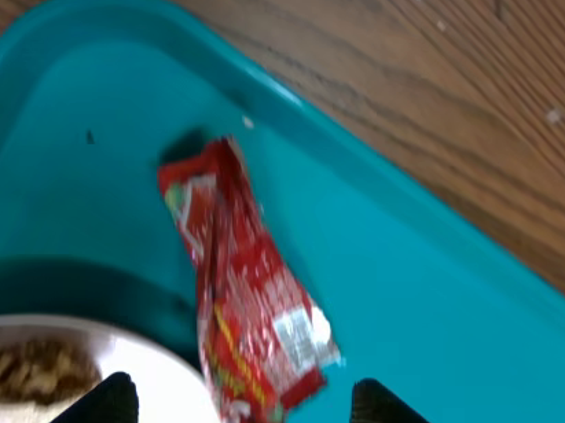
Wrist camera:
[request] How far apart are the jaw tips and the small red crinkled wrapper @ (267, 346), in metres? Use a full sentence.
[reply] The Euclidean distance from the gripper fingertips to the small red crinkled wrapper @ (267, 346) is 0.111 metres.
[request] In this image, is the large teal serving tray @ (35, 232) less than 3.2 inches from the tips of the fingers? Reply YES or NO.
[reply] NO
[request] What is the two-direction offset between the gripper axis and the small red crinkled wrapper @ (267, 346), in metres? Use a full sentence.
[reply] The alignment correction needed for the small red crinkled wrapper @ (267, 346) in gripper coordinates is 0.009 metres right and 0.062 metres down.
